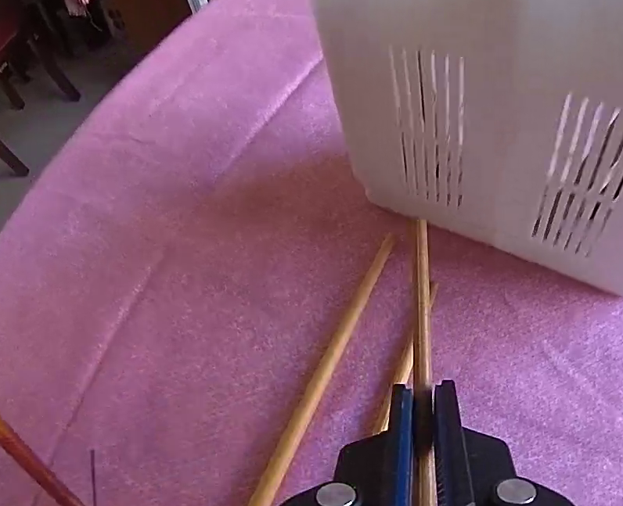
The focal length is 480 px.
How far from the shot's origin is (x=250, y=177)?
250mm

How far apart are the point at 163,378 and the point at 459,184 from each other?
148 mm

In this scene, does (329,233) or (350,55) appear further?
(329,233)

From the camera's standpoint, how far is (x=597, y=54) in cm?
9.3

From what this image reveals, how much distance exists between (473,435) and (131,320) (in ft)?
0.584

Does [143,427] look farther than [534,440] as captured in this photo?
Yes

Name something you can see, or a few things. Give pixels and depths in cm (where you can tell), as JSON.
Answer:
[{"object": "light wooden chopstick", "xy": [422, 309]}, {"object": "holder", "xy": [545, 75], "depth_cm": 10.8}]

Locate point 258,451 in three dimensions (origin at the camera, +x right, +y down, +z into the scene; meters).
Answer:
(-0.023, 0.076, 0.176)

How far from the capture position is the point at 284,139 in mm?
260

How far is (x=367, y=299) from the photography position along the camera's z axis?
0.648ft

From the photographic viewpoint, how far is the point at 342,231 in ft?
0.718

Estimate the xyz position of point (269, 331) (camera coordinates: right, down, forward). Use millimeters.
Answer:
(-18, 33, 201)

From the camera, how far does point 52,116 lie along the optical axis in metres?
1.763

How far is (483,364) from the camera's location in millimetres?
171

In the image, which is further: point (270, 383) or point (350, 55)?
point (270, 383)

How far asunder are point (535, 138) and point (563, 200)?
0.089 feet

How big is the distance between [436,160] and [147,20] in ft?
4.572

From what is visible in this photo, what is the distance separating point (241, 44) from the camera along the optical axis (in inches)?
12.87
